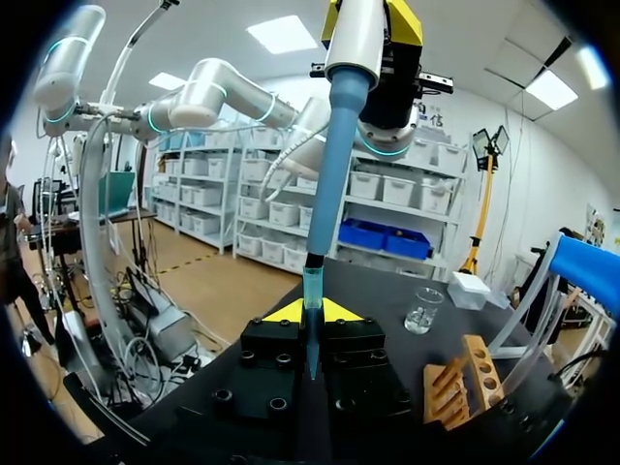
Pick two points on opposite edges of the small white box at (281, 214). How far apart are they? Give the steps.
Physical span: about 31.3 cm
Edge pixels: (269, 214), (298, 214)
Span in pixels = 298 - 269 = 29 px
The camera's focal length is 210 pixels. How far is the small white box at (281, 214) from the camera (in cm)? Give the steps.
Distance from the camera = focal length * physical span / span in pixels = 210 * 31.3 / 29 = 226.7 cm
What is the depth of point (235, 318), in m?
1.346
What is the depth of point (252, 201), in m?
2.174
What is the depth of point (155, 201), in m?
3.258
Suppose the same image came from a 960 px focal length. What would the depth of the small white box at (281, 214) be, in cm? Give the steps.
Distance from the camera = focal length * physical span / span in pixels = 960 * 31.3 / 29 = 1036.1 cm
